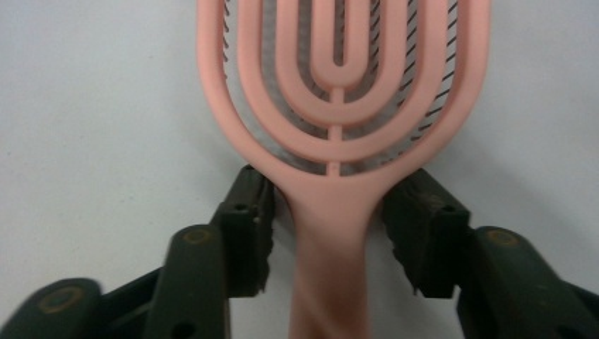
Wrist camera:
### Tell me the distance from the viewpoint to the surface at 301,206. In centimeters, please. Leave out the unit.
7.4

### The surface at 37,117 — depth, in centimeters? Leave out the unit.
11.0

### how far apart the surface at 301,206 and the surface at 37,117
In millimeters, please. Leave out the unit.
105

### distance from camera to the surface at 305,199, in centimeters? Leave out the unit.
7.4

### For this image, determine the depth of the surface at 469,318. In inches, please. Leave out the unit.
2.6

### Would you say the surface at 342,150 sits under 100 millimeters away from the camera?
yep

